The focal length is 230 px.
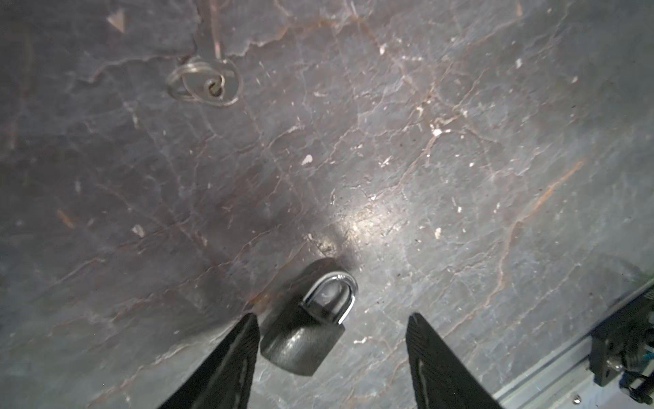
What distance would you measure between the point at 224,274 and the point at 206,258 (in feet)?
0.035

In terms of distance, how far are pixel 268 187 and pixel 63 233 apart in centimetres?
7.3

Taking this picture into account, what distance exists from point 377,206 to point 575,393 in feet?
1.039

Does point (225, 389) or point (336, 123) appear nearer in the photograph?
point (225, 389)

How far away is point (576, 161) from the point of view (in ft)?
0.540

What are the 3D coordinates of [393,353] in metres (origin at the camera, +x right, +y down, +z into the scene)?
(0.040, 0.093, 0.145)

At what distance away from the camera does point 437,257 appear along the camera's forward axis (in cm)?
14.1

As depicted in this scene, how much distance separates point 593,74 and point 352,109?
0.176 metres

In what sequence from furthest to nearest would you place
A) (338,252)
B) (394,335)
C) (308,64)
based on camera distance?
(394,335) > (338,252) > (308,64)

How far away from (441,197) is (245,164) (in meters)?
0.107

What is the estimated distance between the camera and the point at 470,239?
146 mm

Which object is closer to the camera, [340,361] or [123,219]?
[123,219]

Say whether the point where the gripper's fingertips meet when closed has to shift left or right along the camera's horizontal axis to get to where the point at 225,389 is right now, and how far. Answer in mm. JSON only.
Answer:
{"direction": "left", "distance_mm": 32}

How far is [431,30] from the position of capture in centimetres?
11.0

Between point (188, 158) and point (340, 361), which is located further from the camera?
point (340, 361)

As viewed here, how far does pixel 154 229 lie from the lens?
90 mm

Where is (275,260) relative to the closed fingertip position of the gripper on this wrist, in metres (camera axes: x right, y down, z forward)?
(-0.026, -0.023, 0.014)

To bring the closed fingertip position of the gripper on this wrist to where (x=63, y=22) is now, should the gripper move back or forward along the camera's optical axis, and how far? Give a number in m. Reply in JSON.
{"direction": "back", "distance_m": 0.023}

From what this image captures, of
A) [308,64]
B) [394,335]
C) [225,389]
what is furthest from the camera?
[394,335]

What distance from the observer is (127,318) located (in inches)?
3.68

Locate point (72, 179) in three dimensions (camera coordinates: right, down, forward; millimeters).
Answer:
(-90, -6, 79)

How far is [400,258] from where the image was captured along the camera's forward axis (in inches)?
5.19

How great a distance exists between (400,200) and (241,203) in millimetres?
81

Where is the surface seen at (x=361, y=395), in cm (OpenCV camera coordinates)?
(1.9, 11.7, 14.4)

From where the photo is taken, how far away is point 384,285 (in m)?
0.132

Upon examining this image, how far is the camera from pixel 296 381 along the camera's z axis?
12.6 centimetres

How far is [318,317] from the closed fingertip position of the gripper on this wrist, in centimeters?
1.7
